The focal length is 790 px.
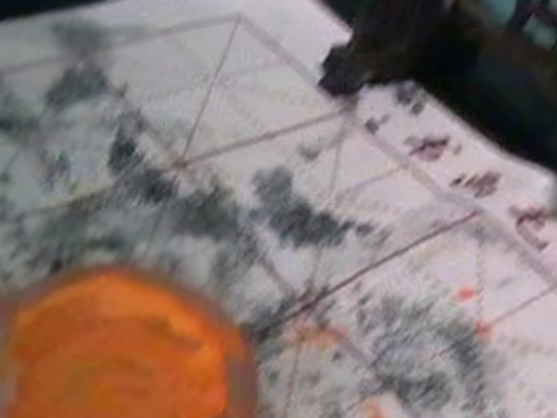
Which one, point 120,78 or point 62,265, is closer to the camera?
point 62,265

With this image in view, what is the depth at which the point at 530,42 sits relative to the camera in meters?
0.36

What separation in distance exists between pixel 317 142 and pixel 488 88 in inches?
4.57

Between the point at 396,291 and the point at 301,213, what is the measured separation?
0.203ft

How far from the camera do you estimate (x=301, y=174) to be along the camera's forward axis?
375 mm

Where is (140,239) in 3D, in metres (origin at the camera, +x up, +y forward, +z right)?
(-0.014, 0.333, -0.057)

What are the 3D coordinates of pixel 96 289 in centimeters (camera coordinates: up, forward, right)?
(-3.0, 29.1, -6.6)

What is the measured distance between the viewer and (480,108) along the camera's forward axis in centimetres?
43.1

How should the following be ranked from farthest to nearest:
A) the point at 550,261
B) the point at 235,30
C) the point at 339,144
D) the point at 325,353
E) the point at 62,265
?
the point at 235,30 → the point at 339,144 → the point at 550,261 → the point at 62,265 → the point at 325,353

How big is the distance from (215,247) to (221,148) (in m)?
0.07

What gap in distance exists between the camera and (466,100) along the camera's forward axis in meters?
0.43

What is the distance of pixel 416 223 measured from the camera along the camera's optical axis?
35.1cm

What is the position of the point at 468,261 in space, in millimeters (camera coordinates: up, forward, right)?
(-23, 332, 82)

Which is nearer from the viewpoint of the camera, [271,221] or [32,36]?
[271,221]

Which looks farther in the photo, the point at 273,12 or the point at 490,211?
the point at 273,12

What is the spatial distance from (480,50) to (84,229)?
0.26 meters

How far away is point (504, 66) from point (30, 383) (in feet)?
1.07

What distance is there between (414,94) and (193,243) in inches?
6.58

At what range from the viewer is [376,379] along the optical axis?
285mm

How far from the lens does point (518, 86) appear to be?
44.8 cm

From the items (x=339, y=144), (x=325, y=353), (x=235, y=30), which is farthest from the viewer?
(x=235, y=30)

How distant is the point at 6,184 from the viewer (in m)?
0.35

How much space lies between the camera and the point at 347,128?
40.6cm
